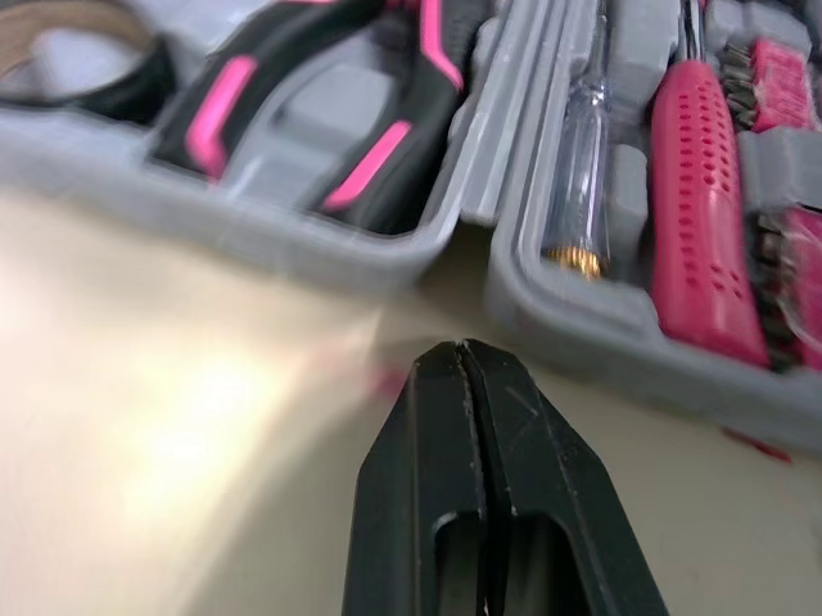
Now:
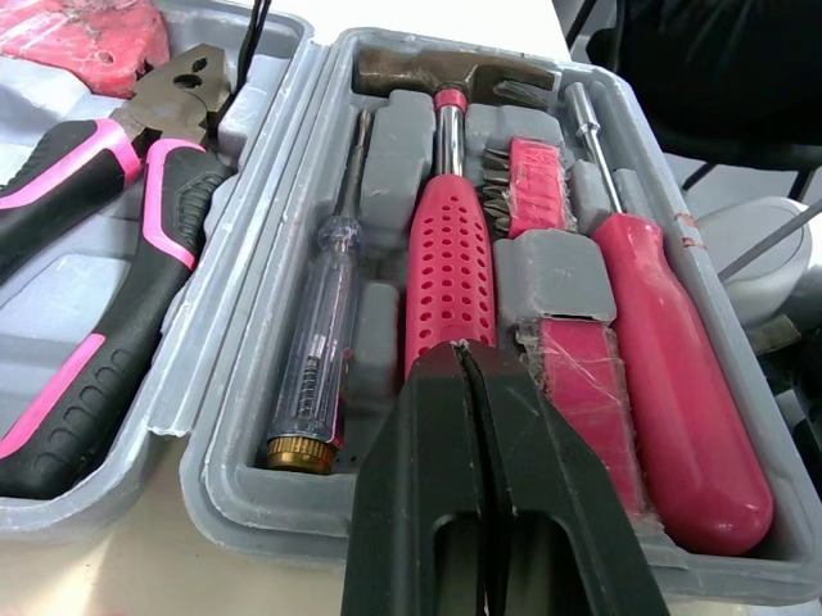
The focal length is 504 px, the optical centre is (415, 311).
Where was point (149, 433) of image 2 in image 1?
[460, 212]
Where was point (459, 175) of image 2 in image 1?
[703, 63]
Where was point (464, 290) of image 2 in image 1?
[721, 164]
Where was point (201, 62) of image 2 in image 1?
out of view
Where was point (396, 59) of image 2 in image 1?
out of view
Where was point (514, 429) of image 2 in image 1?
on the gripper
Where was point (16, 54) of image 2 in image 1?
out of view
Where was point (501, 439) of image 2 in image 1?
on the gripper
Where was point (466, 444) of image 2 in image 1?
on the gripper
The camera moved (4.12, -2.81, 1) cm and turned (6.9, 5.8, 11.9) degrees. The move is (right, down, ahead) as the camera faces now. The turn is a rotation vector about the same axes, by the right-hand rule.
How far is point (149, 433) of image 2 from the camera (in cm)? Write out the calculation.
Same point in image 1: (460, 212)
Lens distortion: small
Without the rotation = (460, 212) rotated by (-6.9, -5.8, -11.9) degrees = (394, 272)
Parallax in x = 394 − 149 = 245 px
Pixels from centre = 394 − 415 = -21 px
Depth = (focal length × move right − pixels from centre × move ahead) ÷ parallax = (504 × 4.12 − (-21) × 1) ÷ 245 = (2076.48 − (-21)) ÷ 245 = 2097.48 ÷ 245 = 8.6 cm
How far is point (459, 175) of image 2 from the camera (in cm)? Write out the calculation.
Same point in image 1: (703, 63)
Lens distortion: small
Without the rotation = (703, 63) rotated by (-6.9, -5.8, -11.9) degrees = (581, 100)
Parallax in x = 581 − 459 = 122 px
Pixels from centre = 581 − 415 = 166 px
Depth = (focal length × move right − pixels from centre × move ahead) ÷ parallax = (504 × 4.12 − 166 × 1) ÷ 122 = (2076.48 − 166) ÷ 122 = 1910.48 ÷ 122 = 15.7 cm
